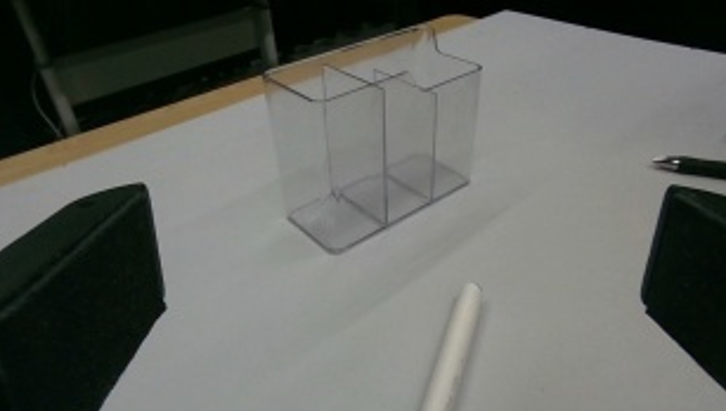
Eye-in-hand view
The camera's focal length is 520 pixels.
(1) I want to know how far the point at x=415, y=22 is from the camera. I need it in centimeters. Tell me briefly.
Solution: The distance between the lens and the point at x=415, y=22 is 162.3 cm.
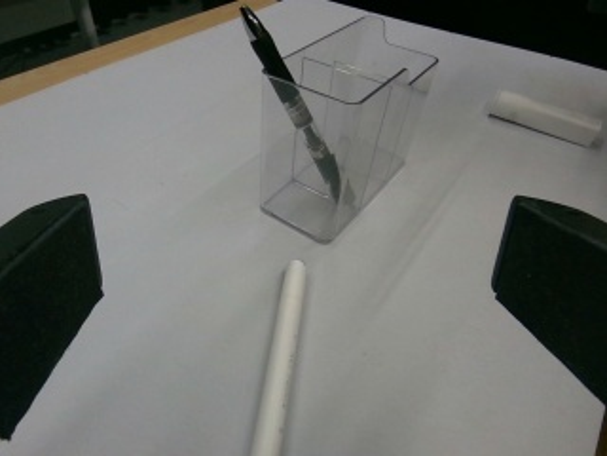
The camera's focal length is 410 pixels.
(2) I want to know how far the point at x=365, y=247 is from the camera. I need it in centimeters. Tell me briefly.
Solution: The distance between the lens and the point at x=365, y=247 is 28.0 cm.
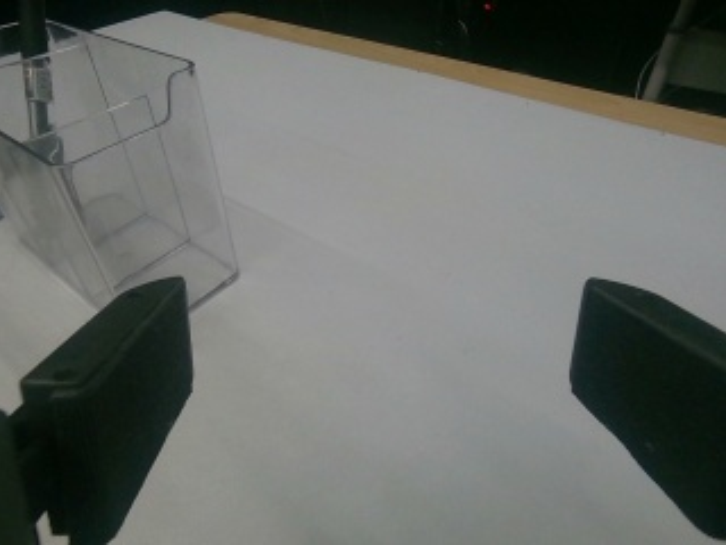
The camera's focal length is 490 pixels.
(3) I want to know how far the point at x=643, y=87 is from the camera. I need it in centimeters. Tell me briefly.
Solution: The distance between the lens and the point at x=643, y=87 is 158.0 cm.
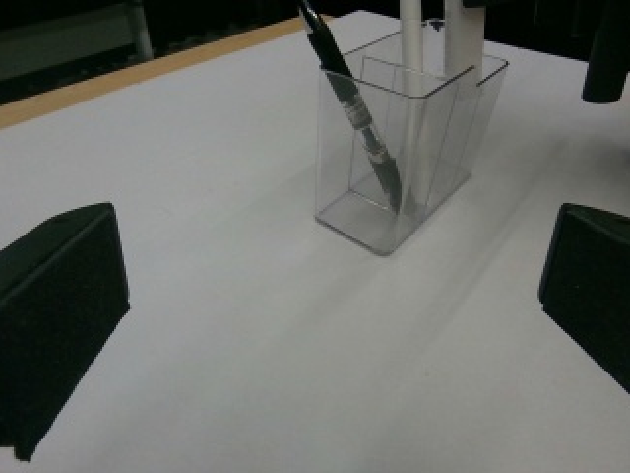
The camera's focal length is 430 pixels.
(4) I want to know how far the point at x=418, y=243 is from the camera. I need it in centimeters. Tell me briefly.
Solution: The distance between the lens and the point at x=418, y=243 is 27.6 cm.
